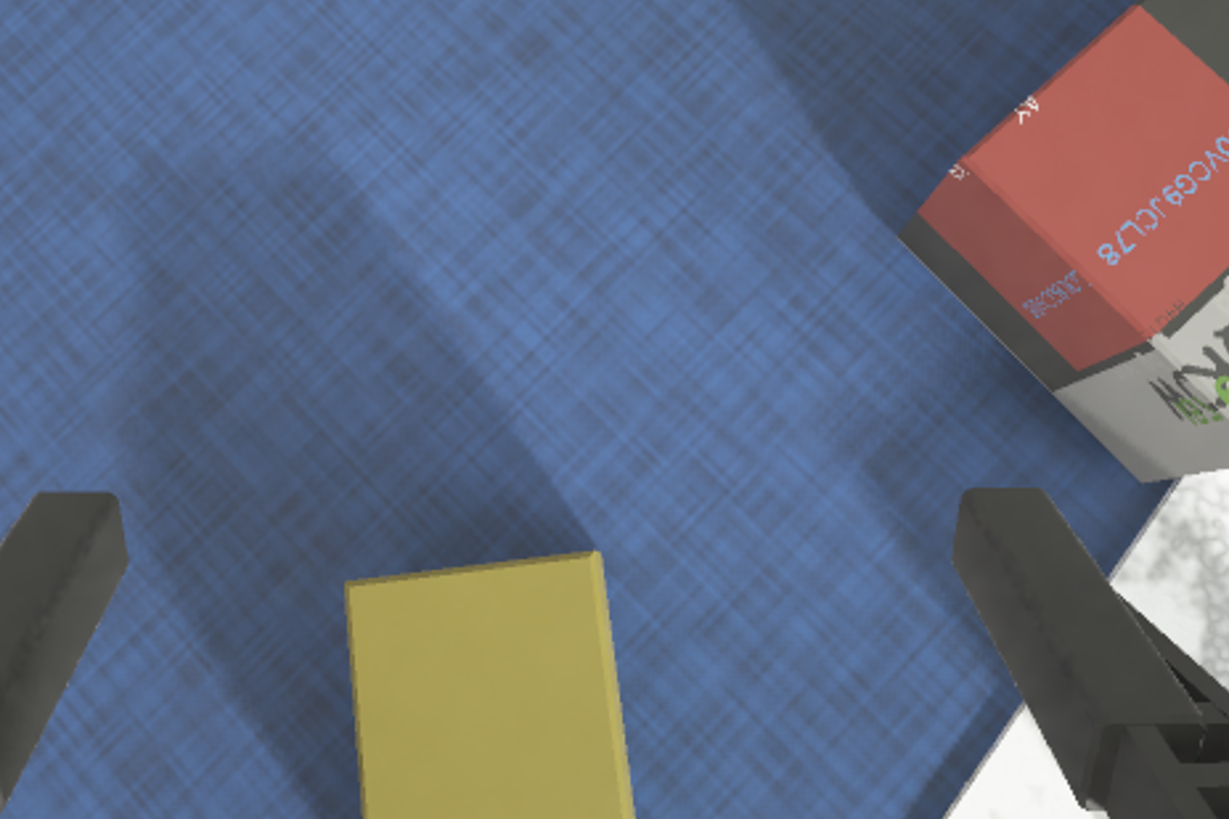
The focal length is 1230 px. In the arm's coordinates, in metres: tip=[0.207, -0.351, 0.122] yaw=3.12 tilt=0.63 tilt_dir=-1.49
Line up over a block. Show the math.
Block: pixel (493, 740)
Spot straight below the gripper: (574, 543)
Gap right in the picture ≈ -0.009 m
Gap up in the picture ≈ -0.027 m
Picture right, in the arm's axes = (cos(yaw), sin(yaw)) = (cos(3.12), sin(3.12)) = (-1.000, 0.022)
Picture up, in the arm's axes = (-sin(yaw), cos(yaw)) = (-0.022, -1.000)
Move = gap right × picture right + gap up × picture up = -0.009 × (-1.000, 0.022) + (-0.027) × (-0.022, -1.000) = (0.010, 0.027) m
Target = tip + move = (0.207, -0.351) + (0.010, 0.027) = (0.217, -0.324) m
Length of the move = √(0.010² + 0.027²) = 0.029 m
Lined up already (within 0.02 m)? 0.029 ≥ 0.02, so no
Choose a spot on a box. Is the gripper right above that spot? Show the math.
Box: pixel (1203, 184)
Spot straight below the gripper: (574, 543)
Gap right in the picture ≈ 0.092 m
Gap up in the picture ≈ 0.049 m
Picture right, in the arm's axes = (cos(yaw), sin(yaw)) = (cos(3.12), sin(3.12)) = (-1.000, 0.022)
Picture up, in the arm's axes = (-sin(yaw), cos(yaw)) = (-0.022, -1.000)
Move = gap right × picture right + gap up × picture up = 0.092 × (-1.000, 0.022) + 0.049 × (-0.022, -1.000) = (-0.093, -0.047) m
Target = tip + move = (0.207, -0.351) + (-0.093, -0.047) = (0.114, -0.398) m
Length of the move = √((-0.093)² + (-0.047)²) = 0.104 m
Lined up (within 0.02 m)? 0.104 ≥ 0.02, so no
